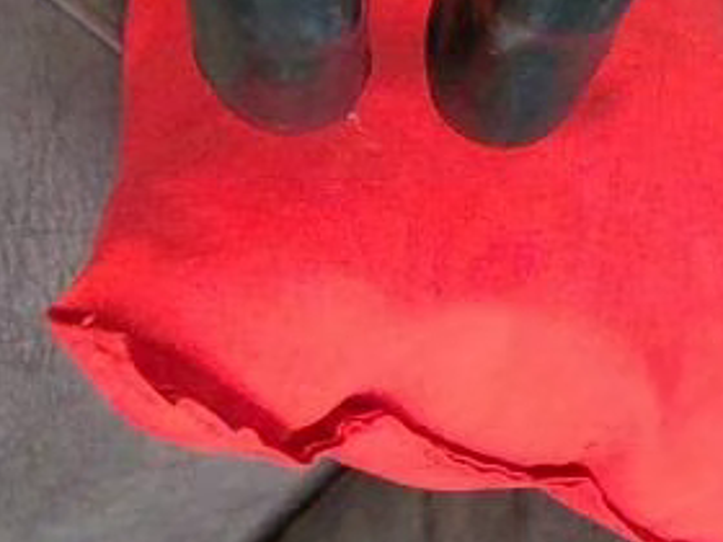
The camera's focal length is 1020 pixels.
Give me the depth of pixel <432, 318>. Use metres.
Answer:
0.169 metres
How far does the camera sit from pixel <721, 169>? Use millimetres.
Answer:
199 millimetres
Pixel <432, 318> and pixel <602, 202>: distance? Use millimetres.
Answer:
40 millimetres
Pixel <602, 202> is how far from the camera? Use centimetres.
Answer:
18.3 centimetres
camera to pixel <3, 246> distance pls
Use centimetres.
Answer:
24.8 centimetres
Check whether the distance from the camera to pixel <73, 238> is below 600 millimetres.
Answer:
yes
